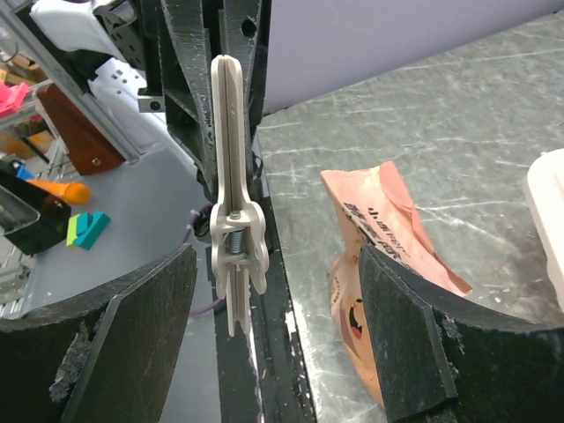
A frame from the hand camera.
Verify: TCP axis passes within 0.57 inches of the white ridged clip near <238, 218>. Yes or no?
No
